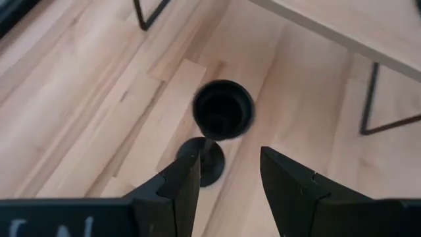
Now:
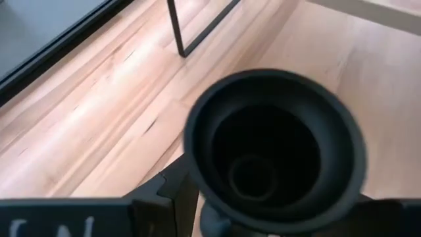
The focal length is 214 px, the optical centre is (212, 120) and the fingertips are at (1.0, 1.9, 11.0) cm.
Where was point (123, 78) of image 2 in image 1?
[89, 50]
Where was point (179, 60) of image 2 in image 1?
[140, 32]
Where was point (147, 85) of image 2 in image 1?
[114, 58]
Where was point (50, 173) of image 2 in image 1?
[37, 145]
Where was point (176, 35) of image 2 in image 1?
[136, 5]
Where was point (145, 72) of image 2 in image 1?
[110, 44]
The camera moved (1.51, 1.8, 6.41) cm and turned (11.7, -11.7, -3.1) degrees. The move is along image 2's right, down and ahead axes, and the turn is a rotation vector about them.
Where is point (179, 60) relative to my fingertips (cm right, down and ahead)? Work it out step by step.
In image 1: (140, 32)
Lens distortion: small
With the camera's turn undone = (140, 32) rotated by (-11.7, 11.7, 3.1) degrees = (192, 80)
Disparity in y = 80 − 60 = 20 px
Pixels from centre = 80 − 120 = -40 px
Depth = (focal length × move down − pixels from centre × move ahead) / disparity = (214 × 1.8 − (-40) × 6.41) / 20 = (385.2 − (-256.4)) / 20 = 641.6 / 20 = 32.1 cm
Right of the camera = (x − centre x) × depth / focal length = (179 − 212) × 32.1 / 214 = -5.0 cm
Down from the camera = (y − centre y) × depth / focal length = (60 − 120) × 32.1 / 214 = -9.0 cm
Offset = (right, down, depth) − fingertips = (-5.0, -9.0, 32.1) − (1.0, 1.9, 11.0) = (-6.0, -10.9, 21.1) cm
Between the fingers? no
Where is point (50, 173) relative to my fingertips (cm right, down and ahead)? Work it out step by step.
In image 1: (37, 145)
Lens distortion: small
With the camera's turn undone = (37, 145) rotated by (-11.7, 11.7, 3.1) degrees = (93, 177)
Disparity in x = 93 − 50 = 43 px
Pixels from centre = 93 − 212 = -119 px
Depth = (focal length × move right − pixels from centre × move ahead) / disparity = (214 × 1.51 − (-119) × 6.41) / 43 = (323.14 − (-762.79)) / 43 = 1085.93 / 43 = 25.3 cm
Right of the camera ≈ -19.4 cm
Down from the camera ≈ 6.4 cm
Offset = (right, down, depth) − fingertips = (-19.4, 6.4, 25.3) − (1.0, 1.9, 11.0) = (-20.4, 4.5, 14.3) cm
Between the fingers? no
